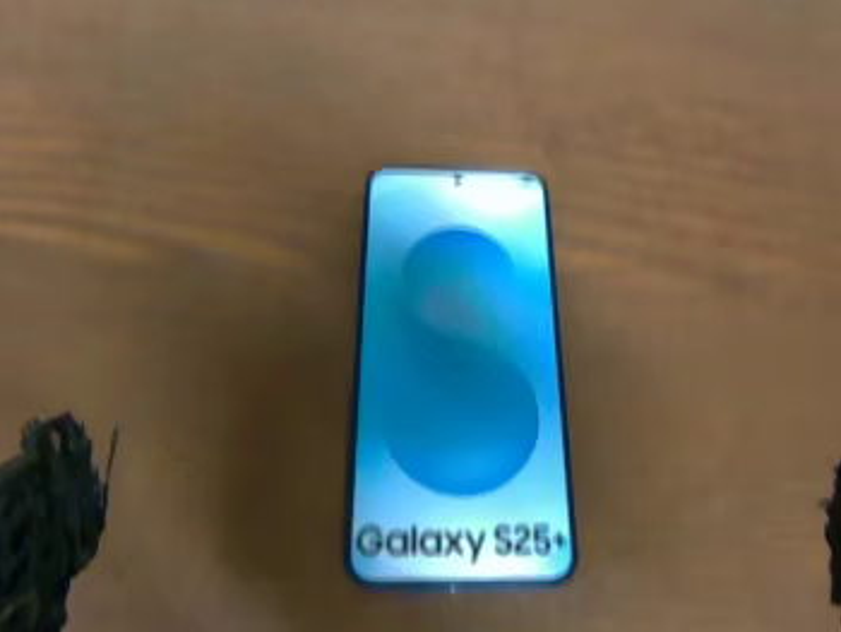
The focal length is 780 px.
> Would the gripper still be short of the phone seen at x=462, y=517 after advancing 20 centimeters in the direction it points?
nope
